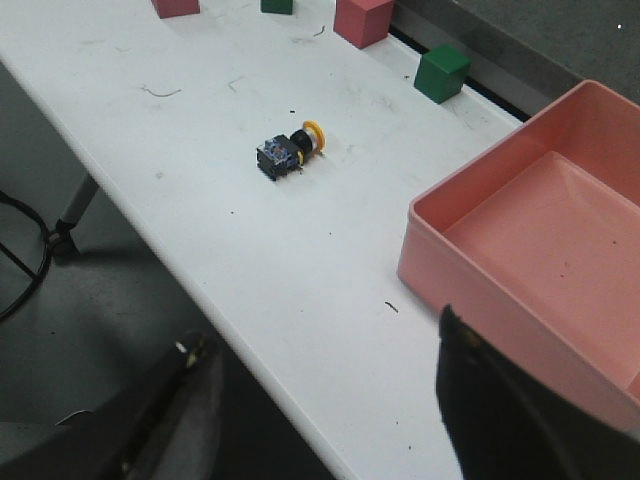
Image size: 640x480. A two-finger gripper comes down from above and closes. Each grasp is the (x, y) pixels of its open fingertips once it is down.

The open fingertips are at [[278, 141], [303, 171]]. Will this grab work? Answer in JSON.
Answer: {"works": true}

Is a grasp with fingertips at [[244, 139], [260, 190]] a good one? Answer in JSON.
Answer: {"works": false, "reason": "slips"}

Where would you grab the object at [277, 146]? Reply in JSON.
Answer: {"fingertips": [[262, 137], [316, 175]]}

